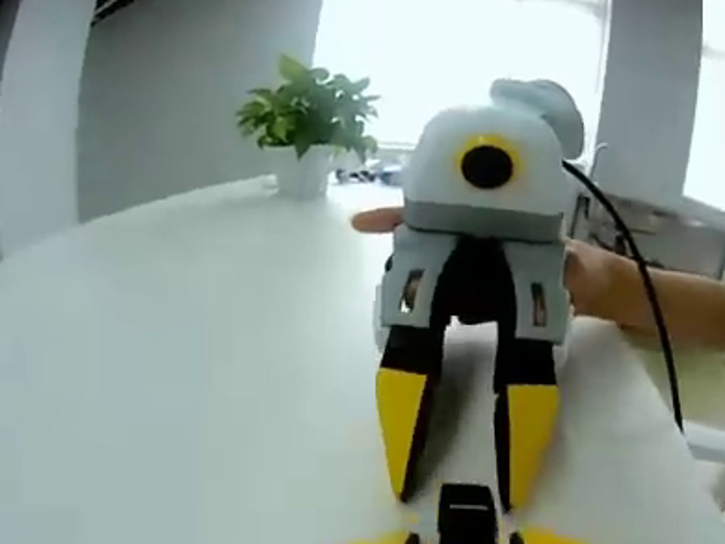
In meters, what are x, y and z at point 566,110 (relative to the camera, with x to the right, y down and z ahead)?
(0.095, -0.087, 0.168)

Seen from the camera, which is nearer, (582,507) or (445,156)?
(582,507)

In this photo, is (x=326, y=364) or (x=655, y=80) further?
(x=655, y=80)

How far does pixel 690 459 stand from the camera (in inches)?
5.24

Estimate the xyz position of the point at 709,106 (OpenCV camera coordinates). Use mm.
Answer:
(1987, -1206, 1588)

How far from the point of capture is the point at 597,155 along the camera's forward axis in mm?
1930

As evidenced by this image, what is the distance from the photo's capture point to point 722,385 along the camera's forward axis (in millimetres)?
1316

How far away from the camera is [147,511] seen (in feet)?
0.416

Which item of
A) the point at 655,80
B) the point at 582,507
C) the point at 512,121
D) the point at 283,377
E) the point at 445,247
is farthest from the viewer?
the point at 655,80

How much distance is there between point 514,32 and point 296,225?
2.125 metres

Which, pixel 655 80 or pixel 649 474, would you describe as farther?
pixel 655 80

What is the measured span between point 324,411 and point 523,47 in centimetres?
245.5

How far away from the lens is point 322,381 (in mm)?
220

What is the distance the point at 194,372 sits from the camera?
22.9cm

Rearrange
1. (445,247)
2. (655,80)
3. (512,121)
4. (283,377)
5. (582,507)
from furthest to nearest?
(655,80) > (283,377) > (445,247) > (512,121) > (582,507)

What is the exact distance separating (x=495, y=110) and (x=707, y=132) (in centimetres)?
262.4

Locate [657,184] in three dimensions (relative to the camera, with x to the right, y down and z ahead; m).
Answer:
(1.682, -0.626, 1.840)

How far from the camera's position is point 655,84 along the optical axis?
1674mm

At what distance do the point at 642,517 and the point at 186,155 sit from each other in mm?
3029

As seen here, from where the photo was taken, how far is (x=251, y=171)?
251.5 centimetres

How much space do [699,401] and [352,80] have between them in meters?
1.880

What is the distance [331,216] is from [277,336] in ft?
1.526

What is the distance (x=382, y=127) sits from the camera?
2.314 meters
